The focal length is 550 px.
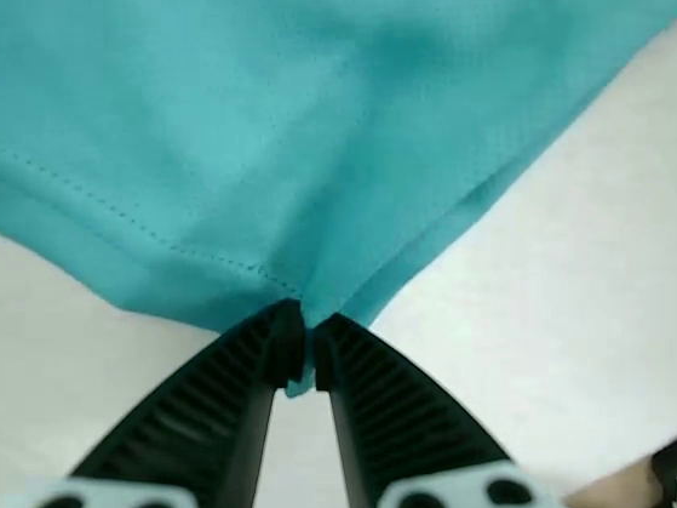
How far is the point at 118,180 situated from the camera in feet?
0.396

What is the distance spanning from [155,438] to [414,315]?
79 millimetres

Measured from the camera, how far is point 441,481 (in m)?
0.079

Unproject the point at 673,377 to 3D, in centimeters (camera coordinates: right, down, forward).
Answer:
(9.9, 3.6, 16.3)

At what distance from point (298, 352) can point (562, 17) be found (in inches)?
3.53

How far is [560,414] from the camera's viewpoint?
16.7 centimetres

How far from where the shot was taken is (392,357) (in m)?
0.111

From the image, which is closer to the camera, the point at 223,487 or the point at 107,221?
the point at 223,487

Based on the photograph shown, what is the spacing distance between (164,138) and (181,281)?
0.111 ft

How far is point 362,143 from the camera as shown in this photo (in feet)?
0.395

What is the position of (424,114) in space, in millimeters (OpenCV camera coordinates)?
(18, -30, 117)

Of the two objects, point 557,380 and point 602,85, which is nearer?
point 602,85

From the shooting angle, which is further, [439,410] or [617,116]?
[617,116]

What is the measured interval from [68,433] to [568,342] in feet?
0.479

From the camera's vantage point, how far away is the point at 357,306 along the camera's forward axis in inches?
5.37

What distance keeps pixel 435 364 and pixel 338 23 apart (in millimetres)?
95

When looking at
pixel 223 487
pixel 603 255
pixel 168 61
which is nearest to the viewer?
pixel 223 487

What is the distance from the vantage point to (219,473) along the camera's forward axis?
8.2 cm

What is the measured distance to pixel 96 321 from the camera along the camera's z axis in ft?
0.473

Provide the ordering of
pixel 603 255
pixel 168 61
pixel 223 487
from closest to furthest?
pixel 223 487 → pixel 168 61 → pixel 603 255

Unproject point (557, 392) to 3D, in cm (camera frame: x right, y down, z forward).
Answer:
(6.5, 4.1, 16.3)

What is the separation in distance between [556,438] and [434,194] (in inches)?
3.87

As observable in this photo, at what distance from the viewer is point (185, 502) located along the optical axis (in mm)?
73
